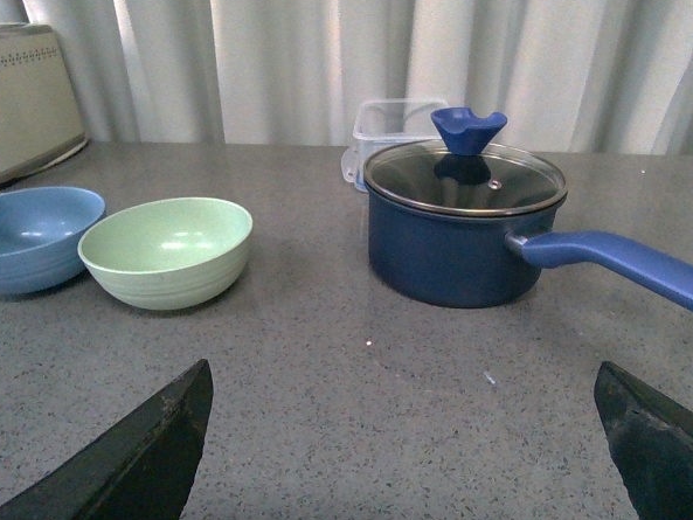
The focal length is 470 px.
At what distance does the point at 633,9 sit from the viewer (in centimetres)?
65.8

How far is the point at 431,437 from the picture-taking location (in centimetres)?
27.0

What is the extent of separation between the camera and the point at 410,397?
29.7cm

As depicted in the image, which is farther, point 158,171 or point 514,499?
point 158,171

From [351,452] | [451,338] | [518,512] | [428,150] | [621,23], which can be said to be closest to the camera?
[518,512]

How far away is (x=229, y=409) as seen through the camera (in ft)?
0.955

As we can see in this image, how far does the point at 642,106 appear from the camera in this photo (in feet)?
2.346

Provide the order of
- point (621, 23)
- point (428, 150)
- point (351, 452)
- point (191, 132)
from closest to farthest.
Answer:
1. point (351, 452)
2. point (428, 150)
3. point (621, 23)
4. point (191, 132)

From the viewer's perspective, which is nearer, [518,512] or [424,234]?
[518,512]

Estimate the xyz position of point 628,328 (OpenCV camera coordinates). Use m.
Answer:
(0.219, 0.053, 0.353)

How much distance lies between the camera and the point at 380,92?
0.732 meters

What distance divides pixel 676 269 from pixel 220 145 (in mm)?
686

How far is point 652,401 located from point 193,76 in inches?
31.91

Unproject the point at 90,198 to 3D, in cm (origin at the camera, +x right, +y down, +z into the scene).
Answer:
(-24.6, -6.0, 45.1)

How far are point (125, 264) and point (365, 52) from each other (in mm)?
483

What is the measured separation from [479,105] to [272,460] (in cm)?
65.3

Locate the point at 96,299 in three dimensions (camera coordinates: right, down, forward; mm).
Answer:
(-211, 34, 396)

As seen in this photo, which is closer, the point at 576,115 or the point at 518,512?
the point at 518,512

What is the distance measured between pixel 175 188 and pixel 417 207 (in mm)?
395

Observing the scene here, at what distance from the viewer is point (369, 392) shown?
30.2 centimetres

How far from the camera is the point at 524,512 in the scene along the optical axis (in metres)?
0.229

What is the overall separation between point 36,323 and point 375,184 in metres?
0.292

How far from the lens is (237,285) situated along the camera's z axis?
413 millimetres
